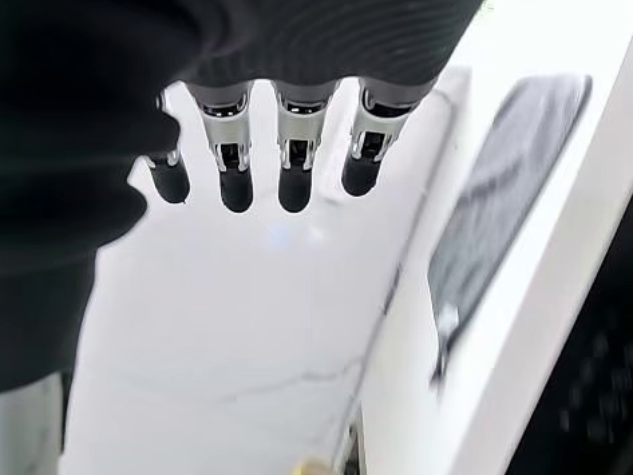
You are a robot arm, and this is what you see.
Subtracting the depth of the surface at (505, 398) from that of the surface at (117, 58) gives -11.1 inches.
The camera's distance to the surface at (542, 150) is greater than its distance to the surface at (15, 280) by 13.1 inches.
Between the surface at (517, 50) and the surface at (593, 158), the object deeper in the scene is the surface at (517, 50).
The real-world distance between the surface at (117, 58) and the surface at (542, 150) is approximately 15.7 inches.
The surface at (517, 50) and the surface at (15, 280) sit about 25.6 inches from each other.
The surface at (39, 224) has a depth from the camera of 2.2 inches.
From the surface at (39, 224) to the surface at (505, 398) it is 14.0 inches.
